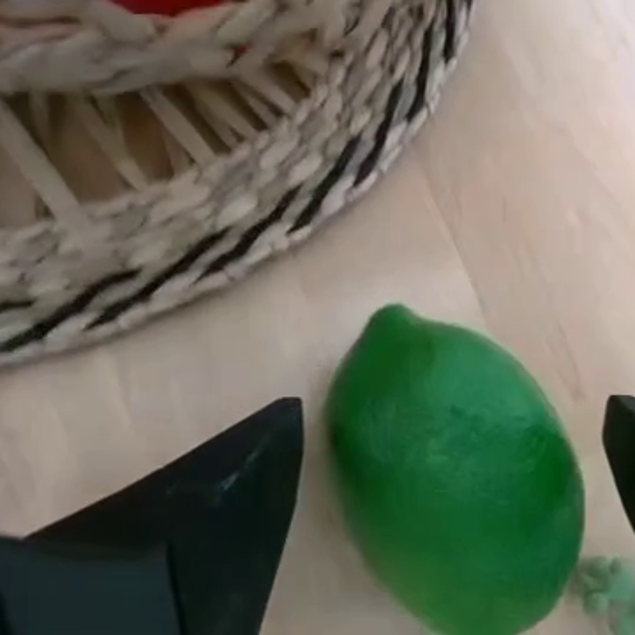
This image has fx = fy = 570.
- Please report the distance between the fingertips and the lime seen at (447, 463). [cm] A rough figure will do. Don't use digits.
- One centimetre.
